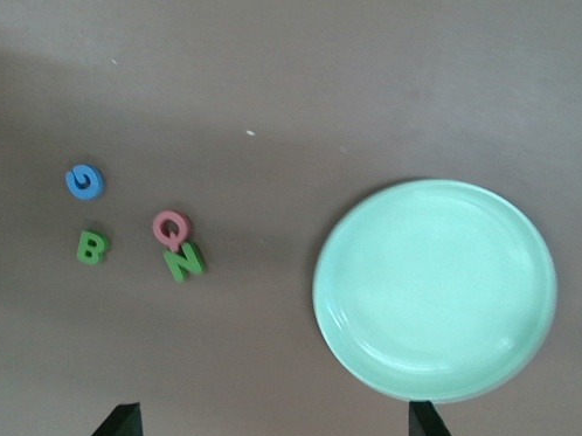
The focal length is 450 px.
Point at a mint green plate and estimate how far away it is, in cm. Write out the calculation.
Location: (436, 283)
Opposite edges: (313, 291), (555, 291)
Apparent size = 555 - 313 = 242 px
True size ≈ 19.9 cm
Distance = focal length * true size / apparent size = 450 * 19.9 / 242 = 37.0 cm
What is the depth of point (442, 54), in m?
0.357
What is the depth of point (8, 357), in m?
0.478
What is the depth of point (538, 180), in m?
0.371
